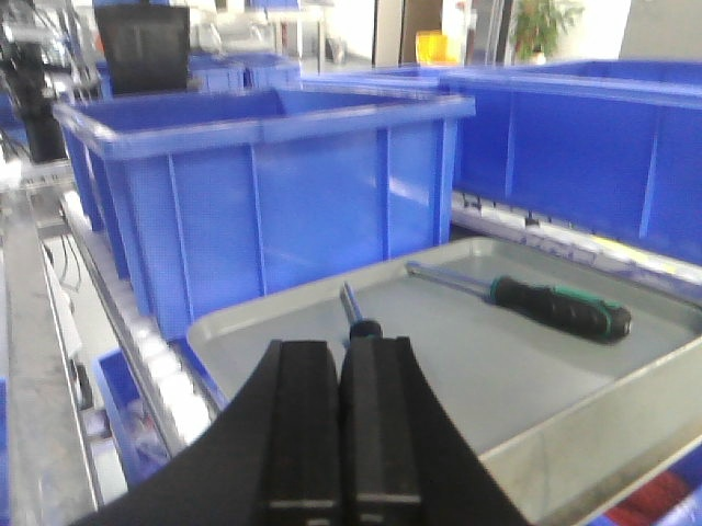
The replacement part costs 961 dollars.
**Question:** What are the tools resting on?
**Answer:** A shallow grey tray

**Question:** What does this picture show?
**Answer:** A robot gripper's dark fingers reach over a shallow grey tray holding a screwdriver with a black and green handle and another slim tool, with blue bins behind it.

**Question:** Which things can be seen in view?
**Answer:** Screwdriver, slim dark tool, grey tray, blue bins, gripper fingers, plant

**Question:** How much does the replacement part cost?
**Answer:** 961 dollars

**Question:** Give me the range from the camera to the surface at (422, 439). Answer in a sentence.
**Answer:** The distance between the lens and the surface at (422, 439) is 8.4 centimetres.

